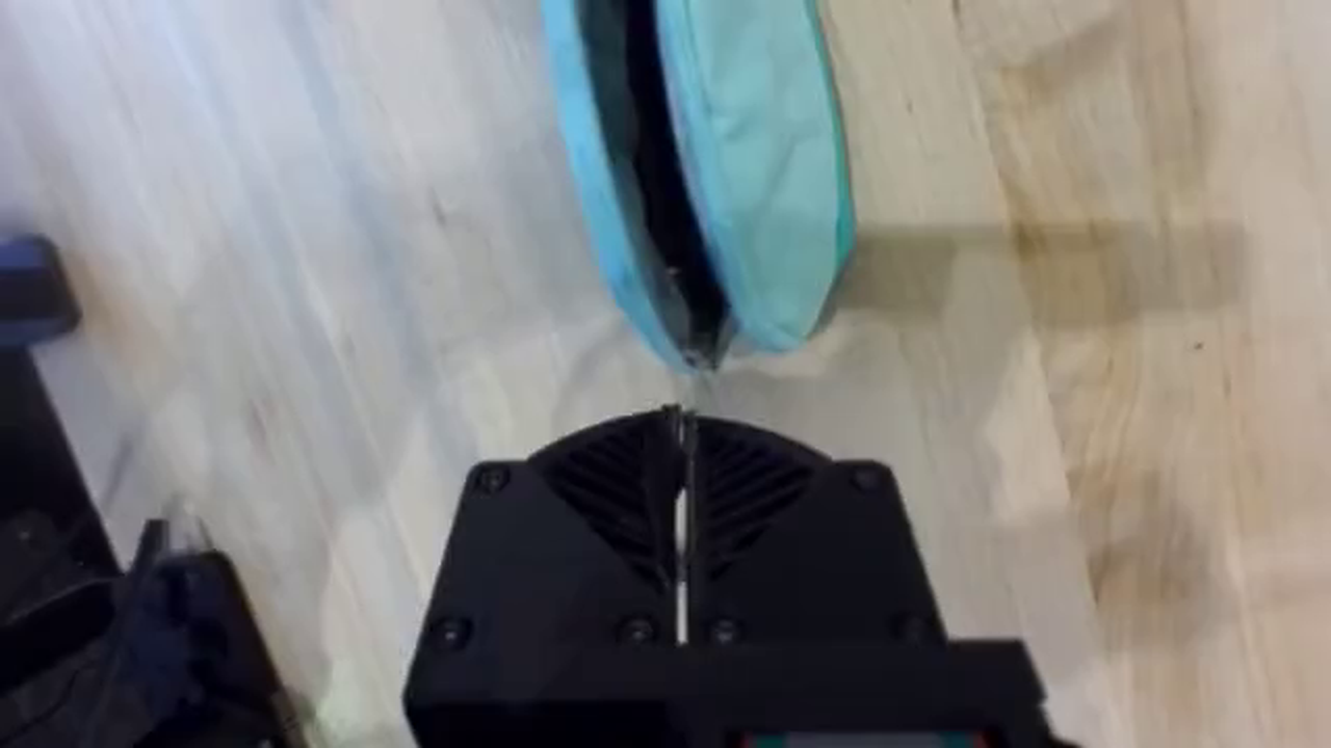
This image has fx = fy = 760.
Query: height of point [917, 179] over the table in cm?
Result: Around 0.0 centimeters.
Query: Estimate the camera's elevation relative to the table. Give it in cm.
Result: Around 29.3 centimeters.
